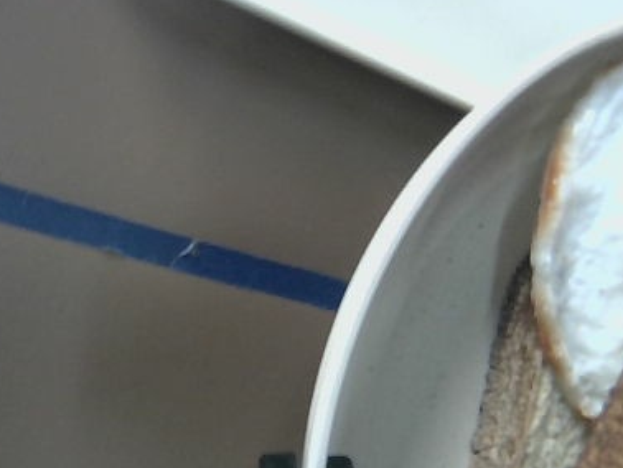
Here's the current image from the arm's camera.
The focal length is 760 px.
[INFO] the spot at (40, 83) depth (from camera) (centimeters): 19.3
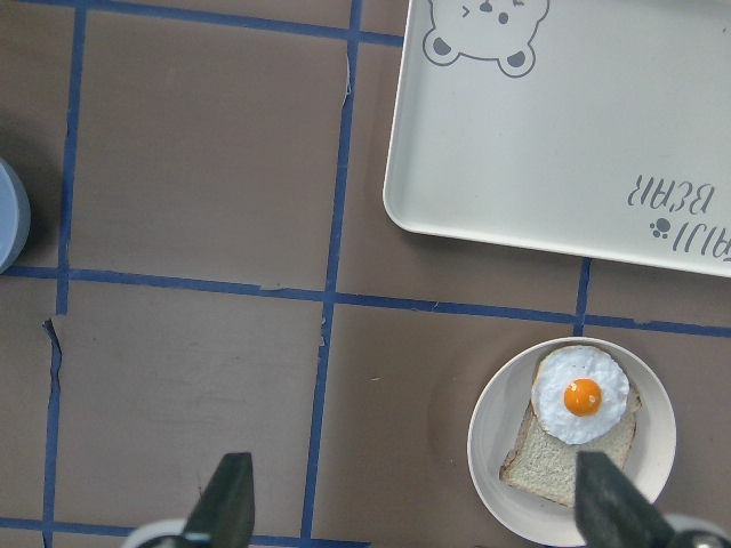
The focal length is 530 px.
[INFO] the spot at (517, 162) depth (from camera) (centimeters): 49.3
